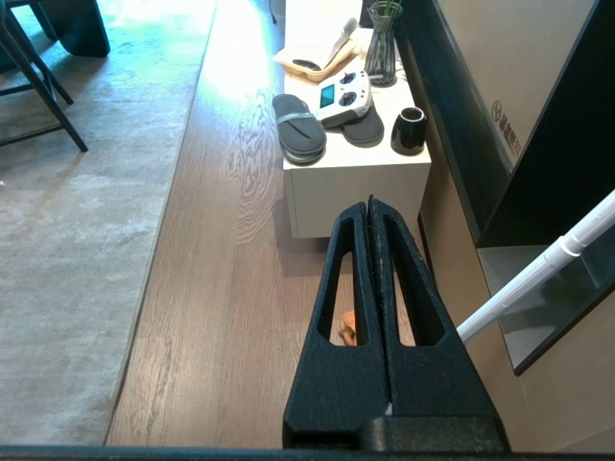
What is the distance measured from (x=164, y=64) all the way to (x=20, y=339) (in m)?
1.445

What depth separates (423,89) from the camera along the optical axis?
1232 mm

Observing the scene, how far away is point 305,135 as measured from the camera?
42.07 inches

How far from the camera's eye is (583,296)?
793mm

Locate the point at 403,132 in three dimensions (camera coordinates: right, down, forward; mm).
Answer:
(246, -253, 1038)

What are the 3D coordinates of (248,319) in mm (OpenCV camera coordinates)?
(-177, 263, 1244)

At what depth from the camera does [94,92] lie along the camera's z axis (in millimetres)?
1979

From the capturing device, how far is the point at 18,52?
56.03 inches

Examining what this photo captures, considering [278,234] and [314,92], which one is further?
[278,234]

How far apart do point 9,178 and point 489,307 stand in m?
1.778

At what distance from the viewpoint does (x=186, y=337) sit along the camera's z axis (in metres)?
1.221

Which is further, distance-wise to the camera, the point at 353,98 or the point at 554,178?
the point at 353,98

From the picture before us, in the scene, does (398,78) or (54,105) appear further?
(54,105)

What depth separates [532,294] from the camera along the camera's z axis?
31.72 inches

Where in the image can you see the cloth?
(348, 330)

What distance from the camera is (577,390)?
0.619 metres

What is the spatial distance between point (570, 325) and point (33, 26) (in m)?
2.867

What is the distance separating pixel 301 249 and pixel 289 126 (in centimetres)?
44.9
